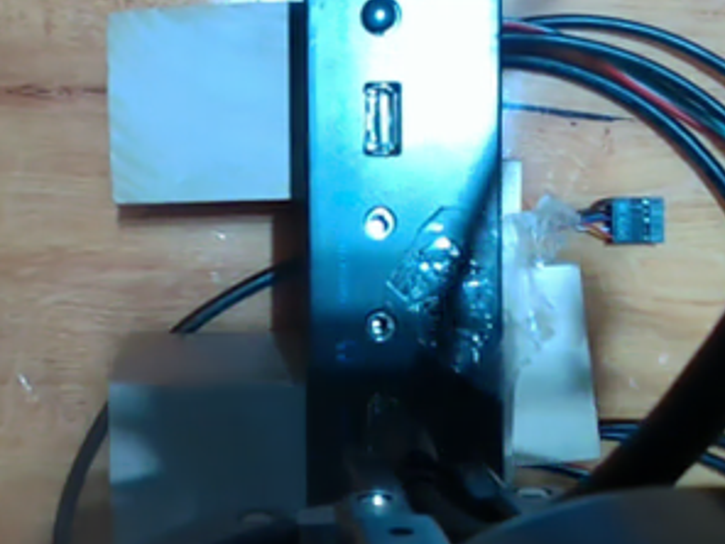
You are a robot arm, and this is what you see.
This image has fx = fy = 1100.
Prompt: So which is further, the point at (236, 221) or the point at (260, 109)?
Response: the point at (236, 221)

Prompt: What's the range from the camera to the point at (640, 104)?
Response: 31.9 centimeters

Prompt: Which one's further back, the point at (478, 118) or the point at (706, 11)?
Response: the point at (706, 11)

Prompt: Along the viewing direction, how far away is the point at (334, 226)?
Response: 23.6 centimeters

